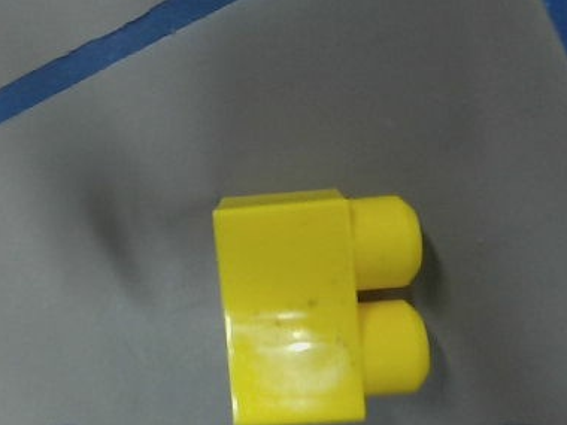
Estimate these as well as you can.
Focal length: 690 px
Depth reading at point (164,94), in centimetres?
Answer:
Around 21.5 cm.
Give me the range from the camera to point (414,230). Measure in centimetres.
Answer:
Around 19.8 cm.
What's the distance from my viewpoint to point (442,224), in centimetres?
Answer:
Around 22.1 cm.
